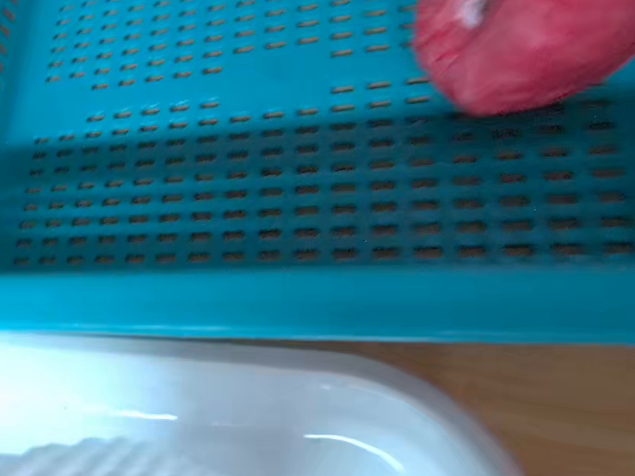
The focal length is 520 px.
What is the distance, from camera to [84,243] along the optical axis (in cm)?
22.9

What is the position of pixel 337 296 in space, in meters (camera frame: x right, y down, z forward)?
(0.003, 0.011, 0.106)

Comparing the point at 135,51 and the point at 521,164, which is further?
the point at 135,51

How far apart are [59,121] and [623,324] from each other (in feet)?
0.82

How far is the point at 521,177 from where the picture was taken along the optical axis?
22.2 centimetres

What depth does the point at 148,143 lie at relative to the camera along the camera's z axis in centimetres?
24.2

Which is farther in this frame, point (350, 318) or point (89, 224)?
point (89, 224)

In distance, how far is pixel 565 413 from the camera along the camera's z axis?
19.5 centimetres

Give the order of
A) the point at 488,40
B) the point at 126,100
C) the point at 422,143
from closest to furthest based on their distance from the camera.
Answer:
1. the point at 488,40
2. the point at 422,143
3. the point at 126,100

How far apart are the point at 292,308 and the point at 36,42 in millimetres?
256

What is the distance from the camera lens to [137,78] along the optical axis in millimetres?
257

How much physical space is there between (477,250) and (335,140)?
0.07 meters

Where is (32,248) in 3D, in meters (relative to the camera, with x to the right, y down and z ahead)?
(-0.138, 0.004, 0.228)

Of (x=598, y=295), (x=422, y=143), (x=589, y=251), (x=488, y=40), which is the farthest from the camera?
(x=422, y=143)

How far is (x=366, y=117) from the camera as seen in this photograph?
0.24m

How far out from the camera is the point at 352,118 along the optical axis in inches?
9.32

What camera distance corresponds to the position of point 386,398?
0.14 metres

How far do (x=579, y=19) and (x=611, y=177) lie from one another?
2.52 inches

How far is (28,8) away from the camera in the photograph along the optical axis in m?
0.27

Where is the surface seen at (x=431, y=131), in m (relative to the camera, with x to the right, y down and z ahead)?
(0.043, -0.040, 0.231)

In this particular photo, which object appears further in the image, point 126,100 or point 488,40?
point 126,100

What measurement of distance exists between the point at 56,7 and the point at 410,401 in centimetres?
28.0

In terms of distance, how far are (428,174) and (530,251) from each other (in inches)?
1.75
